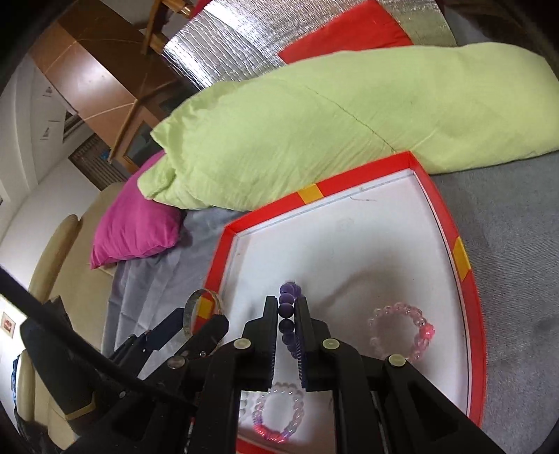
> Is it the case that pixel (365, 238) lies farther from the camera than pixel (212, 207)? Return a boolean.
False
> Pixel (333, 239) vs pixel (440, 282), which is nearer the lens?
Pixel (440, 282).
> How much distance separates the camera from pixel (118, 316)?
0.481m.
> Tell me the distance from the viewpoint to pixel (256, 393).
0.160m.
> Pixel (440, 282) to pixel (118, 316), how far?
0.726m.
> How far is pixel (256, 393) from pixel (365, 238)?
0.172m.
